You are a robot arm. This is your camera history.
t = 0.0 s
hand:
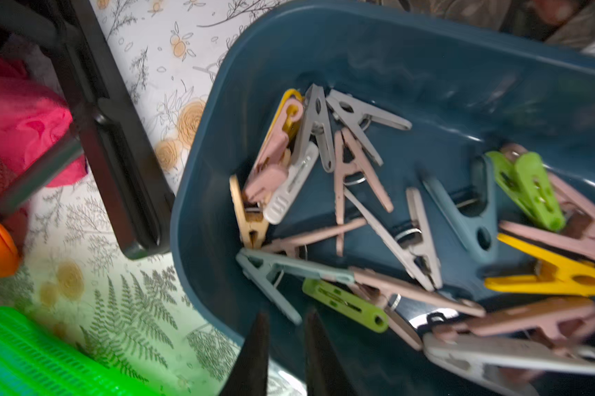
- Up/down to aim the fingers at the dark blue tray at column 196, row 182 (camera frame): Up
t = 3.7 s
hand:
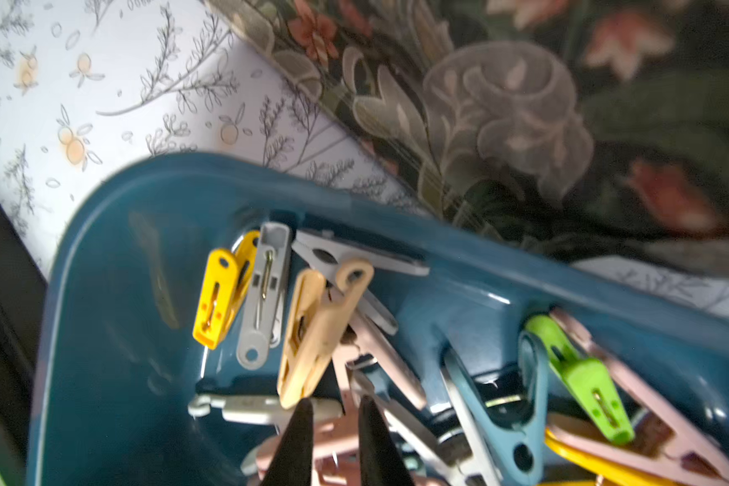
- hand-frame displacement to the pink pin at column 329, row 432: Left: 0 centimetres, down: 3 centimetres and forward: 1 centimetre
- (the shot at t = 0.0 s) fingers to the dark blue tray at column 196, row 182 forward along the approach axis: 6 centimetres
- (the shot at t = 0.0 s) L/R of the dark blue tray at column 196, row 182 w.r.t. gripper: Left
